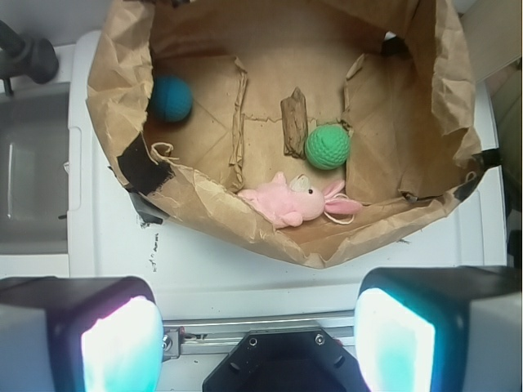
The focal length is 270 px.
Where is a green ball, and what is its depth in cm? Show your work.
Location: (327, 147)
Edges: (304, 147), (350, 147)
Size in pixels = 350 - 304 = 46 px
Physical size: about 3.9 cm
Distance = focal length * physical size / size in pixels = 270 * 3.9 / 46 = 22.9 cm
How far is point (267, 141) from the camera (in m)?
0.264
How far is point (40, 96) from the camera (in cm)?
28.2
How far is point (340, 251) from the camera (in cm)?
13.0
